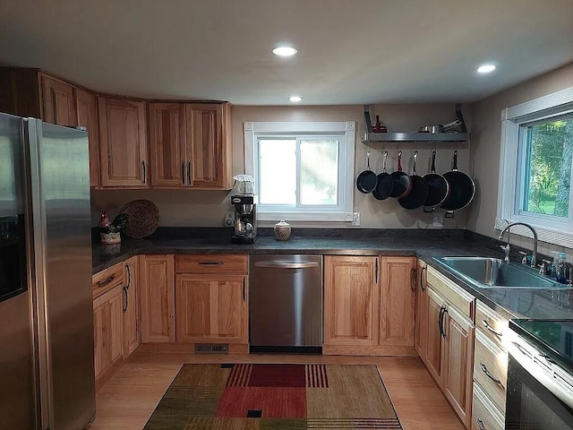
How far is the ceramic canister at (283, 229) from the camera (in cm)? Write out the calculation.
Edges: (282, 220), (282, 240)
Physical size: about 18.2 cm
Size in the image = 240 - 220 = 20 px
Focal length: about 410 px
Distance = focal length * physical size / size in the image = 410 * 18.2 / 20 = 373.1 cm
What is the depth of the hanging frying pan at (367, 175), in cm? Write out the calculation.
Edges: (370, 152), (356, 187)
Physical size: about 34.9 cm
Size in the image = sqrt((370 - 356)^2 + (187 - 152)^2) = 38 px
Distance = focal length * physical size / size in the image = 410 * 34.9 / 38 = 376.6 cm
